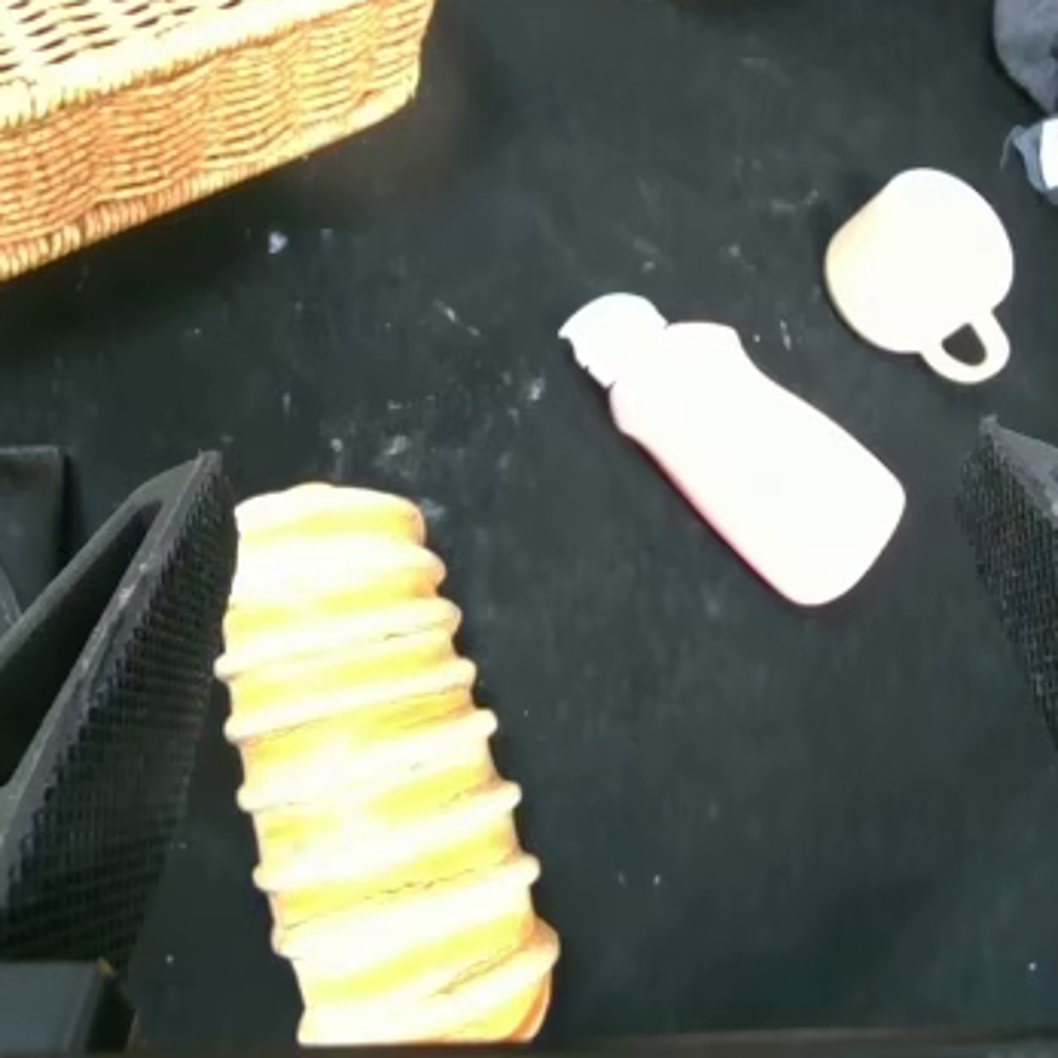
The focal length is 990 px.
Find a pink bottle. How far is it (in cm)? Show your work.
Location: (769, 468)
Edge pixels: (602, 300), (867, 565)
Span in the image = sqrt((867 - 602)^2 + (565 - 300)^2) = 375 px
Physical span: about 11.4 cm
Distance from the camera = focal length * physical span / span in the image = 990 * 11.4 / 375 = 30.1 cm
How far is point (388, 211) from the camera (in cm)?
31.6
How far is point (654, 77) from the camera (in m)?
0.369
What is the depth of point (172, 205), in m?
0.291
